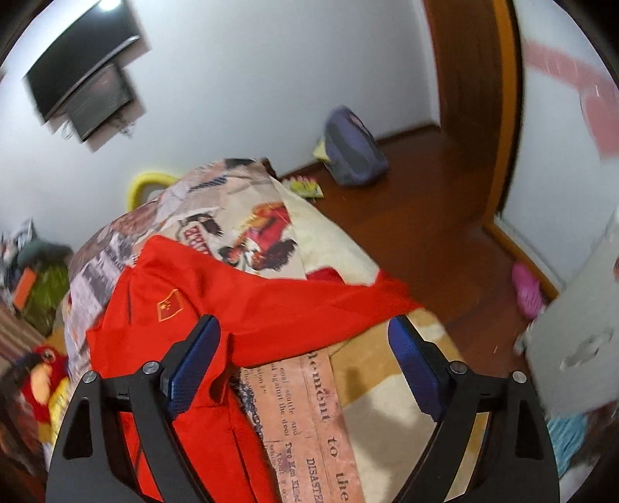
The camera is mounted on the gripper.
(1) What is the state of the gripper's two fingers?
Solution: Open and spread apart
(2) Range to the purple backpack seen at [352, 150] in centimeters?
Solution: 115.3
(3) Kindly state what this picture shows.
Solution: The picture shows an open gripper above a bed on which a red garment has been laid, in a furnished bedroom.
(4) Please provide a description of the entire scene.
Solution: The photograph shows a bedroom with a red garment spread over a bed whose cover is printed with text and pictures. A greyish-purple backpack rests on the brown floor near a pale wall, and a dark screen is mounted high on the left. Two black gripper fingers with blue pads extend into the foreground.
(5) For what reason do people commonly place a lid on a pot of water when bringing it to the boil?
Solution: A lid retains heat, so the water boils more quickly.
